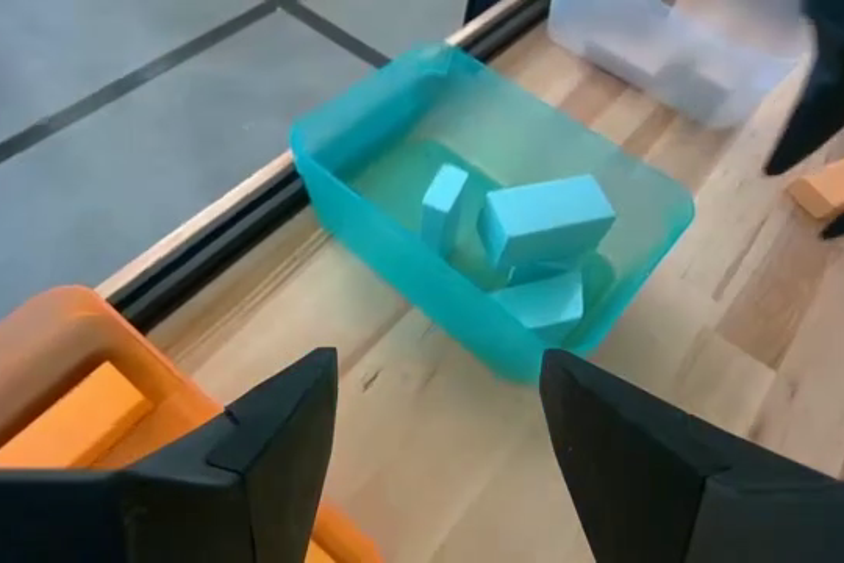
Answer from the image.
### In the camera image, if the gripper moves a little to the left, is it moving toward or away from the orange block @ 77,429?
toward

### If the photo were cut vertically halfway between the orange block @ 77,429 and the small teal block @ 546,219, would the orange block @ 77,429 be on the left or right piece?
left

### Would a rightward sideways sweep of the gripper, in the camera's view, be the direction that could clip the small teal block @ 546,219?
yes

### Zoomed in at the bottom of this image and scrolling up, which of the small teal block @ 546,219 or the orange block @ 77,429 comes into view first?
the orange block

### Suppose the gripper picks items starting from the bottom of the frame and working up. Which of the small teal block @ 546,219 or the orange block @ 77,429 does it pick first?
the orange block

